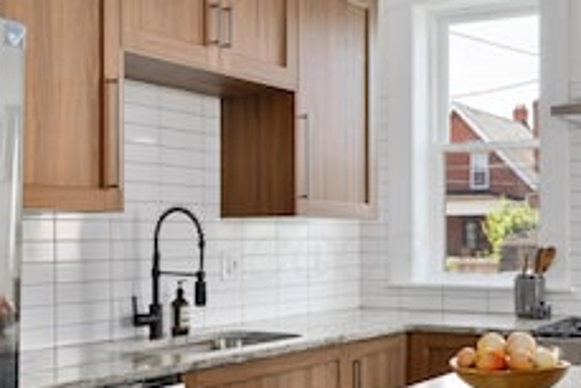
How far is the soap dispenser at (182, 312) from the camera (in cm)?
351.4
